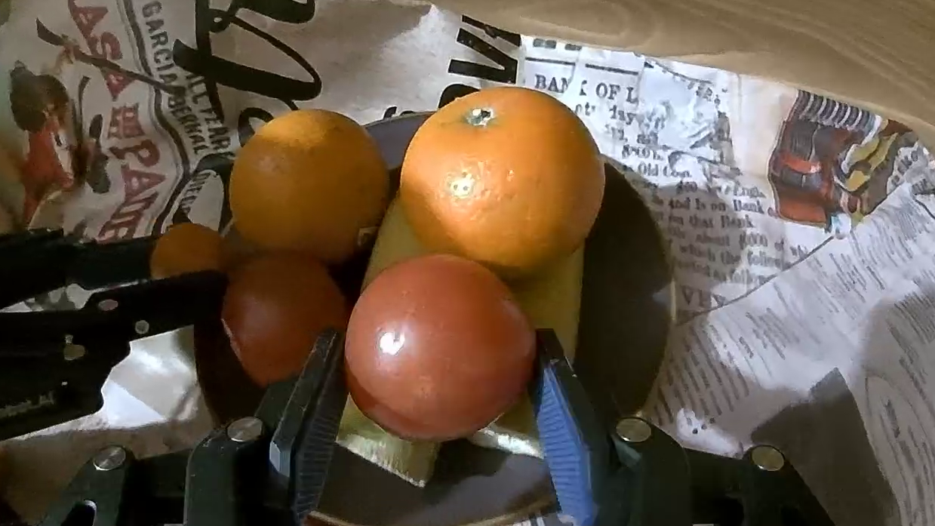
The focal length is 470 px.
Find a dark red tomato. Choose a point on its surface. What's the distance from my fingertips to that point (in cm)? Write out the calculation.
Where the fingertips would meet: at (437, 357), depth ≈ 12.9 cm
Dark red tomato: at (441, 342), depth ≈ 9.2 cm
Ahead = object depth − fingertip depth = 9.2 − 12.9 = -3.7 cm
Right of the fingertips ≈ 0.0 cm
Down from the fingertips ≈ -1.3 cm
Total distance = √(ahead² + right² + down²) = √((-3.7)² + 0.0² + (-1.3)²) = 3.9 cm
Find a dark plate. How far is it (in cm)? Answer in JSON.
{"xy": [475, 489], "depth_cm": 12.9}
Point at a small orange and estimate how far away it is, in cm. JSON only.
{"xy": [311, 179], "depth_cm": 15.8}
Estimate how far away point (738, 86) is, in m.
0.215
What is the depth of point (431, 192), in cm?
13.1
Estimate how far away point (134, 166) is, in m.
0.274
